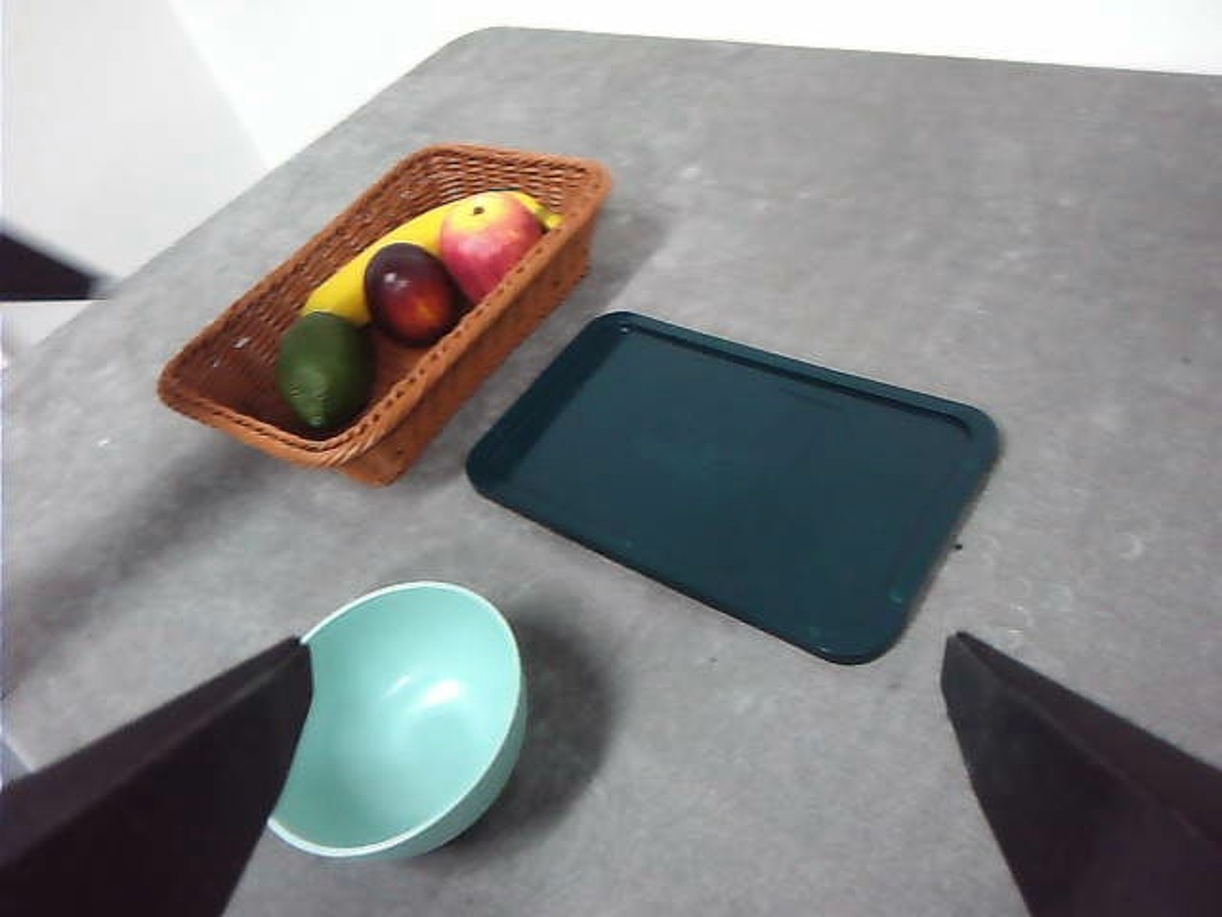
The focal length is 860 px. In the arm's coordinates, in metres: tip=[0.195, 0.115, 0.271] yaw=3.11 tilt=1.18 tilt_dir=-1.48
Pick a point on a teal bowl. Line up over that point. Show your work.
Teal bowl: pixel (409, 746)
Where the gripper would land: below the image
Offset right in the image ~ -0.168 m
Offset up in the image ~ 0.125 m
Image right, in the arm's axes = (cos(yaw), sin(yaw)) = (cos(3.11), sin(3.11)) = (-1.000, 0.032)
Image up, in the arm's axes = (-sin(yaw), cos(yaw)) = (-0.032, -1.000)
Move = offset right * image right + offset up * image up = -0.168 * (-1.000, 0.032) + 0.125 * (-0.032, -1.000) = (0.164, -0.130) m
New position = tip + move = (0.195, 0.115) + (0.164, -0.130) = (0.359, -0.015) m
Length of the move = sqrt(0.164**2 + (-0.130)**2) = 0.209 m
Lined up before moving (within 0.02 m)? 0.209 >= 0.02, so no
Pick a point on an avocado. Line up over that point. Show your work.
Avocado: pixel (325, 363)
Where the gripper would land: below the image
Offset right in the image ~ -0.234 m
Offset up in the image ~ 0.341 m
Image right, in the arm's axes = (cos(yaw), sin(yaw)) = (cos(3.11), sin(3.11)) = (-1.000, 0.032)
Image up, in the arm's axes = (-sin(yaw), cos(yaw)) = (-0.032, -1.000)
Move = offset right * image right + offset up * image up = -0.234 * (-1.000, 0.032) + 0.341 * (-0.032, -1.000) = (0.223, -0.348) m
New position = tip + move = (0.195, 0.115) + (0.223, -0.348) = (0.418, -0.233) m
Length of the move = sqrt(0.223**2 + (-0.348)**2) = 0.413 m
Lined up before moving (within 0.02 m)? 0.413 >= 0.02, so no
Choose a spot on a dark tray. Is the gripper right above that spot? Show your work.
Dark tray: pixel (791, 491)
Where the gripper would land: below the image
Offset right in the image ~ 0.024 m
Offset up in the image ~ 0.240 m
Image right, in the arm's axes = (cos(yaw), sin(yaw)) = (cos(3.11), sin(3.11)) = (-1.000, 0.032)
Image up, in the arm's axes = (-sin(yaw), cos(yaw)) = (-0.032, -1.000)
Move = offset right * image right + offset up * image up = 0.024 * (-1.000, 0.032) + 0.240 * (-0.032, -1.000) = (-0.032, -0.239) m
New position = tip + move = (0.195, 0.115) + (-0.032, -0.239) = (0.163, -0.124) m
Length of the move = sqrt((-0.032)**2 + (-0.239)**2) = 0.241 m
Lined up (within 0.02 m)? 0.241 >= 0.02, so no
